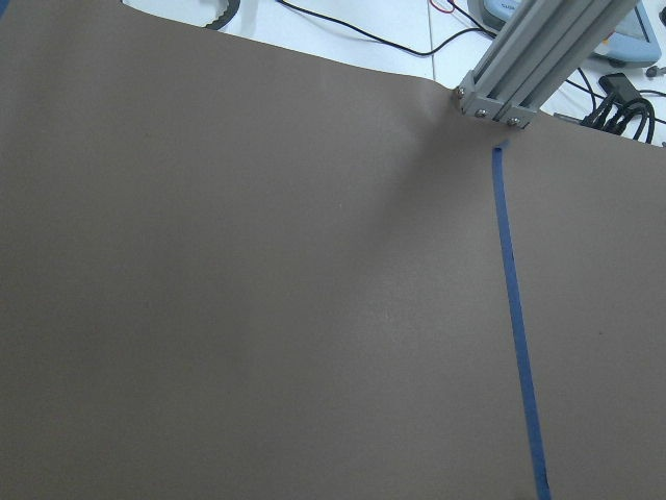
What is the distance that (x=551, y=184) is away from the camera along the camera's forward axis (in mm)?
420

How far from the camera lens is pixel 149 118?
33.4cm

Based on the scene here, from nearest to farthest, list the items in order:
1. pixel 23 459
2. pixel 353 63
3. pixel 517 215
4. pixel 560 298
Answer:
pixel 23 459, pixel 560 298, pixel 517 215, pixel 353 63

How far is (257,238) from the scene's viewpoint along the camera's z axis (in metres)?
0.319

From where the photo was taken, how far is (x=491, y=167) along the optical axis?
40.9 cm

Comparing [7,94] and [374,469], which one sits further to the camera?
[7,94]

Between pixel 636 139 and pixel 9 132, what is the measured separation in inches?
22.76

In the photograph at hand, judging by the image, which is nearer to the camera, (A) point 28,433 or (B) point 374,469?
(A) point 28,433

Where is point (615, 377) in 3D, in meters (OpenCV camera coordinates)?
(0.205, 0.091, 0.351)

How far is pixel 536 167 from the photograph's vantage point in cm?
42.4

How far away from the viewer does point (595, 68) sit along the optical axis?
685 mm

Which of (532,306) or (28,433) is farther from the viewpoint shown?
(532,306)

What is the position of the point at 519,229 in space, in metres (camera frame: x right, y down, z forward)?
(0.149, -0.019, 0.387)

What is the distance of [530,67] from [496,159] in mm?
77

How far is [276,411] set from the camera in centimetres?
27.4

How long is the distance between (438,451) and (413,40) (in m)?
0.510

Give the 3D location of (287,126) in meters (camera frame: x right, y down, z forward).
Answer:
(-0.034, -0.095, 0.365)

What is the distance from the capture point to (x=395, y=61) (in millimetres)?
588

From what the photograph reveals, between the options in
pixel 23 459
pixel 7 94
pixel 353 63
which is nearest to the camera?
pixel 23 459

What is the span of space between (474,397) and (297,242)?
6.01 inches

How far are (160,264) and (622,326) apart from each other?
34.2cm

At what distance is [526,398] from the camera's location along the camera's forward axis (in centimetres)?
32.1

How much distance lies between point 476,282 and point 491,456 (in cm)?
11.8
